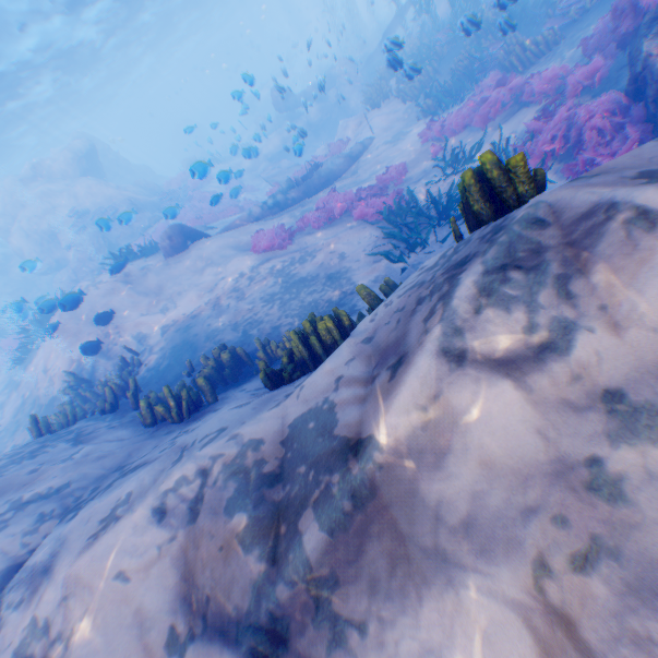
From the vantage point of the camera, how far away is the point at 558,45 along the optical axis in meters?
10.4

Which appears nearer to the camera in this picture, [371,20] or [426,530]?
[426,530]

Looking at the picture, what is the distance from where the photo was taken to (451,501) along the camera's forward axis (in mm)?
1777

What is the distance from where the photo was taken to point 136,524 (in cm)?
270

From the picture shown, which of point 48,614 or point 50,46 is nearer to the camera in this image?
point 48,614

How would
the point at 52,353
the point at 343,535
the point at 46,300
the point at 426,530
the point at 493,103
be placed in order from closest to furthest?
the point at 426,530, the point at 343,535, the point at 493,103, the point at 46,300, the point at 52,353

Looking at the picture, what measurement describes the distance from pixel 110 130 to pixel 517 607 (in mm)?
91035

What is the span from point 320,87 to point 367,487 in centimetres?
1399

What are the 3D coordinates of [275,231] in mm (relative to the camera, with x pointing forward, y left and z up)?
(11347, 1757, 3186)

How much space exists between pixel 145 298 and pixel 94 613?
10.6 m

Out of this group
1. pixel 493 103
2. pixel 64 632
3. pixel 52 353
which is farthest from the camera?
pixel 52 353

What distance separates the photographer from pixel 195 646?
2100 mm

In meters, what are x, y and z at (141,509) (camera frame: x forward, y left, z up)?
(2.76, 1.48, -1.42)

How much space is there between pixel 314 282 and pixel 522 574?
826cm

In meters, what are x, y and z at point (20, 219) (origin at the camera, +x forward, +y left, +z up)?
(25.12, 22.57, 7.99)

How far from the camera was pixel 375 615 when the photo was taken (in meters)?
1.78

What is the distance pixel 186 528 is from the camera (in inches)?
102

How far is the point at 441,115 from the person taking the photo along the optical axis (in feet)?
44.6

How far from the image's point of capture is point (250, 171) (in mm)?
28019

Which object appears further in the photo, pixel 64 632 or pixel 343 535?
pixel 64 632

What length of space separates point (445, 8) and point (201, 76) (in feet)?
176

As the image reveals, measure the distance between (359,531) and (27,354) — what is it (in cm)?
1910

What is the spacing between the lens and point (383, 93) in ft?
56.6
